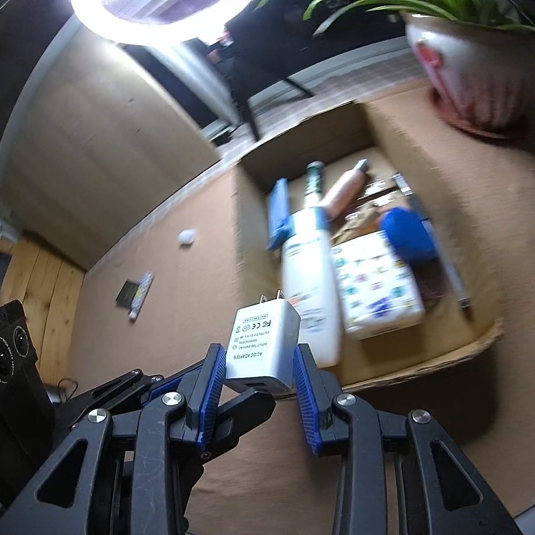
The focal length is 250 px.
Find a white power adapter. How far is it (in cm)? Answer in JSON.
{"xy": [262, 344], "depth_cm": 11.5}
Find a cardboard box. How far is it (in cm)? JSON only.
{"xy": [349, 132], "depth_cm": 23.8}
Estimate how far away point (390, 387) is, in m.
0.16
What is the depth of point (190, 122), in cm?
37.2
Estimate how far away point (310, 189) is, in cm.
24.8
